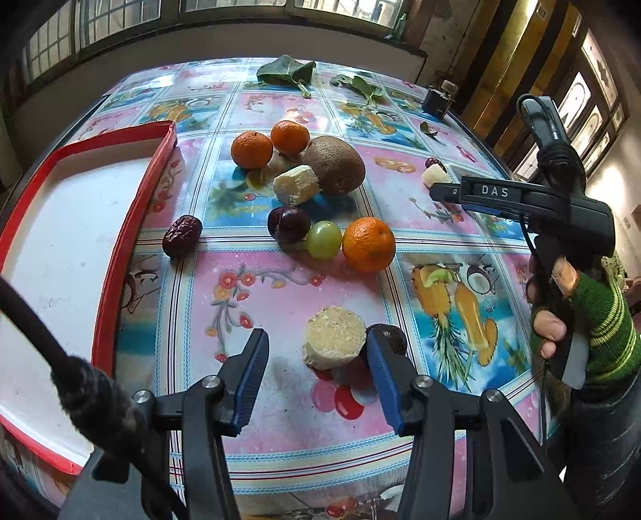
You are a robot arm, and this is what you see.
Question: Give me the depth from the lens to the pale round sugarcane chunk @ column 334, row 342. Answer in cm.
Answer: That's 11.8 centimetres.

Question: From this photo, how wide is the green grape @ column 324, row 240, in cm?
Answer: It's about 2.2 centimetres across.

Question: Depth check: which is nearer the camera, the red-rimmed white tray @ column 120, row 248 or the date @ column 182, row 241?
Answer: Closer: the red-rimmed white tray

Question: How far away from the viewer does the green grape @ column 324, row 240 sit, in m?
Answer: 0.154 metres, roughly.

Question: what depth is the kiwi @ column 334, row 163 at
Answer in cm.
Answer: 17.3 centimetres or so.

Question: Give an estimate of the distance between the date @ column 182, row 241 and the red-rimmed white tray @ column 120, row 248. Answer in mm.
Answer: About 42 millimetres apart.

